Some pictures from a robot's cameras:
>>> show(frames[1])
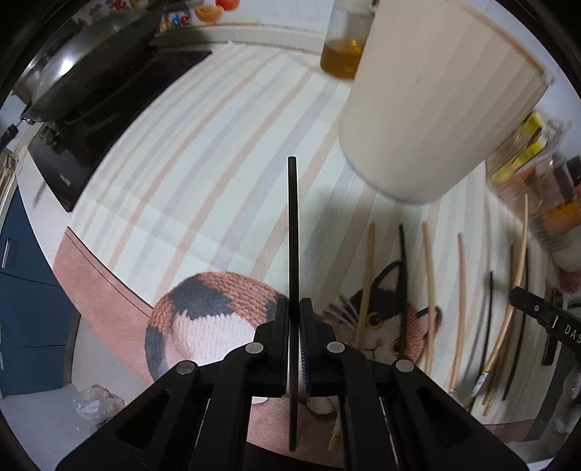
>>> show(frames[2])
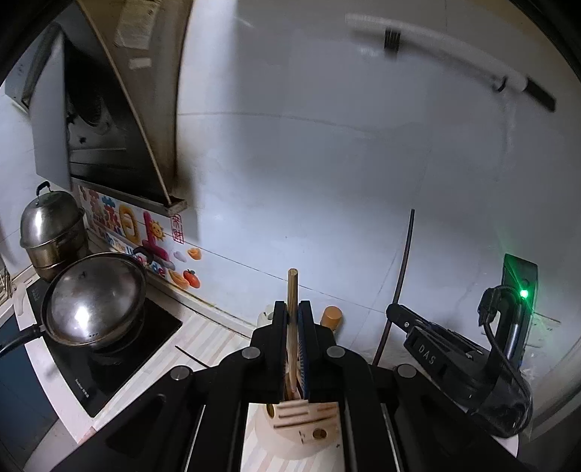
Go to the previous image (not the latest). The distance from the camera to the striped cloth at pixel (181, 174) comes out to 28.4 centimetres.
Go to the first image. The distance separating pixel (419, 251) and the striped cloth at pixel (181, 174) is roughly 36.1 centimetres.
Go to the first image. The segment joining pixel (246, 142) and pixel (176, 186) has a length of 12.4 centimetres.
